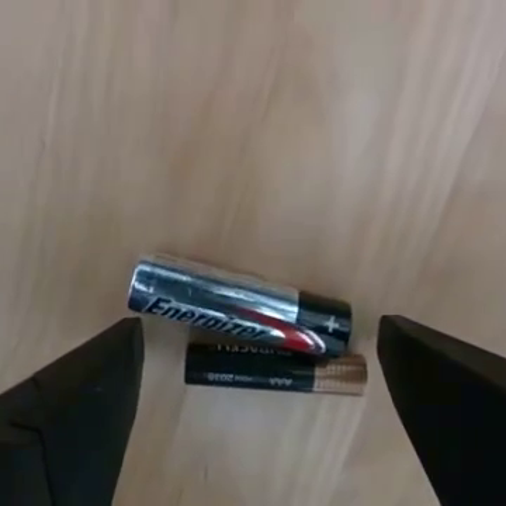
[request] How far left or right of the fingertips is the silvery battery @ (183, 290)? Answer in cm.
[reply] Left 1.7 cm
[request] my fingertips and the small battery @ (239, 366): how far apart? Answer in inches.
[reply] Around 0.5 in
